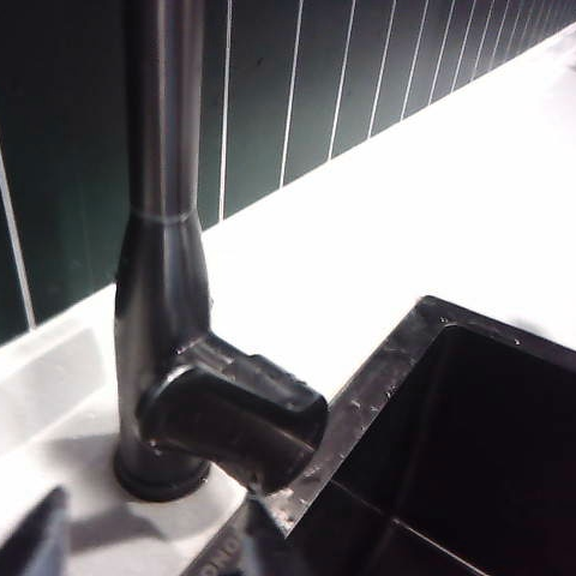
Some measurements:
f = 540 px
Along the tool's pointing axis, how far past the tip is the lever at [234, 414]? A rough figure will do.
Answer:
about 5 centimeters
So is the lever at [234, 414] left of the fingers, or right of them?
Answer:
right
